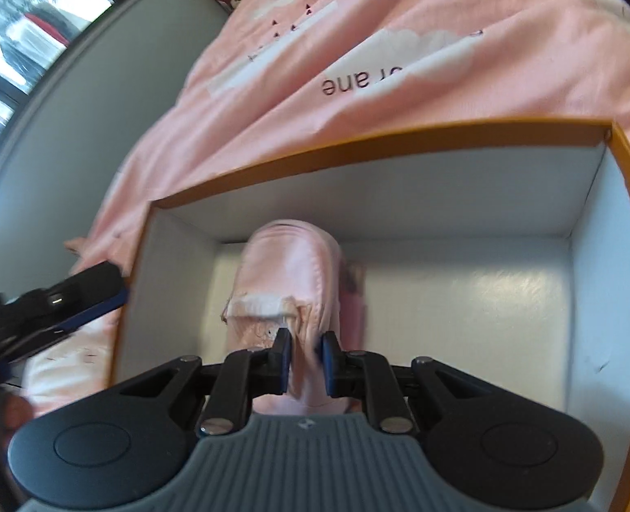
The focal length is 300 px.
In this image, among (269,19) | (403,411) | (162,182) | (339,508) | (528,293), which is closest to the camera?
(339,508)

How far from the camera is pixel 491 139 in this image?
0.104m

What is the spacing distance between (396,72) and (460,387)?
0.829ft

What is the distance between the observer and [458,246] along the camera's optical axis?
19.6 cm

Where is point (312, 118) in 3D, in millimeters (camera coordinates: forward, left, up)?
(276, 2, 134)

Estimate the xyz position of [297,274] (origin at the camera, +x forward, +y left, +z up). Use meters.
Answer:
(0.150, 0.008, -0.009)

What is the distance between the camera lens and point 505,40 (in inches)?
6.72

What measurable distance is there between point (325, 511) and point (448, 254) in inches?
7.55

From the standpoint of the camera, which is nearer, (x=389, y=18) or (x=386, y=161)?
(x=386, y=161)

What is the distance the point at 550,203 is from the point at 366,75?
211 millimetres

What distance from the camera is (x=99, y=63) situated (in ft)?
2.991

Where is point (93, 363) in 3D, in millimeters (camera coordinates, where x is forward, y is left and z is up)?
(288, 272, -130)

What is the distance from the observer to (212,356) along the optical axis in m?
0.240

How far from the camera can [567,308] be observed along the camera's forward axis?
14.2 centimetres

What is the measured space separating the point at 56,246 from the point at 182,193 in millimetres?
1204

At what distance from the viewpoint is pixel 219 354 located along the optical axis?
237 millimetres

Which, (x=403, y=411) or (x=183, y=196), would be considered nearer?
(x=403, y=411)

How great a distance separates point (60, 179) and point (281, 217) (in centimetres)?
125.6

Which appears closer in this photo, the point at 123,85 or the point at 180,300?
the point at 180,300

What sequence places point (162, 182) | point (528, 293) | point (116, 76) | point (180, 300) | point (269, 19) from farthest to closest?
point (116, 76) > point (269, 19) > point (162, 182) > point (180, 300) > point (528, 293)

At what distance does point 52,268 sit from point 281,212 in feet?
4.172

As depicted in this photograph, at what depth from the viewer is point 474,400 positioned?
0.062 meters

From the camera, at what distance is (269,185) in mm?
173
